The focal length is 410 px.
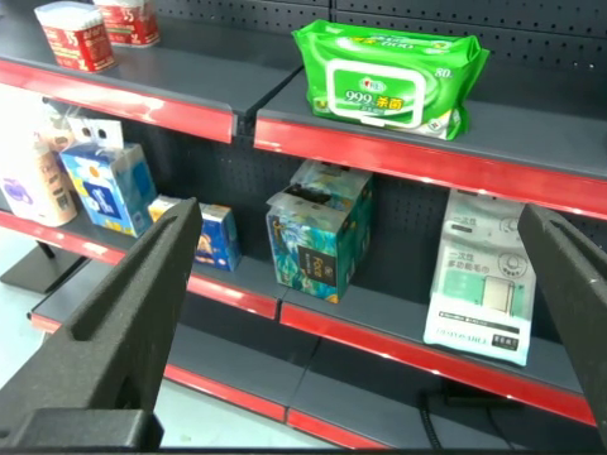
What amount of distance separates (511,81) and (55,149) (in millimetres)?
870

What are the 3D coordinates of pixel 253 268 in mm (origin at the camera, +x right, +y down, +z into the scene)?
(-99, 83, 852)

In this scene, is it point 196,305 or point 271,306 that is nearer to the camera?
point 271,306

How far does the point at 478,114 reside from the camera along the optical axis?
1.732 ft

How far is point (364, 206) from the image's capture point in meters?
0.763

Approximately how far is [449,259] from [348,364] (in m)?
0.462

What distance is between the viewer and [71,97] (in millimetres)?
635

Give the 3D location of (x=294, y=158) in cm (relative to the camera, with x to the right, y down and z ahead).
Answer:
(-1.7, -14.2, 86.3)

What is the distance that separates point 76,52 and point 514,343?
2.645 ft

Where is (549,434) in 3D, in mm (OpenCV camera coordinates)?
(570, 479, 916)

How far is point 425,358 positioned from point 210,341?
0.616 m

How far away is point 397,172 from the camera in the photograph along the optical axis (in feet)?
1.604

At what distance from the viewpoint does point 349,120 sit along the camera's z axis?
50.9 cm

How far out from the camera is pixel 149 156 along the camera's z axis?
0.989 metres

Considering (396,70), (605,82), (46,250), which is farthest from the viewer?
(46,250)

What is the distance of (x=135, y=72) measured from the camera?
622mm

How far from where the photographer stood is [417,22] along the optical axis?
0.659 metres

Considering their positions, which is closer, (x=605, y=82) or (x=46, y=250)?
(x=605, y=82)

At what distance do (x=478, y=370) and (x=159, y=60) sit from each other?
28.33 inches

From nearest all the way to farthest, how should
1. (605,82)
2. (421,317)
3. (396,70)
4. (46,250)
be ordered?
(396,70) → (605,82) → (421,317) → (46,250)

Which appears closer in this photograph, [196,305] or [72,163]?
[72,163]

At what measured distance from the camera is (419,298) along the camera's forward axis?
78.9 cm

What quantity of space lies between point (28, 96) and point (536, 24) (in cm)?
88.4
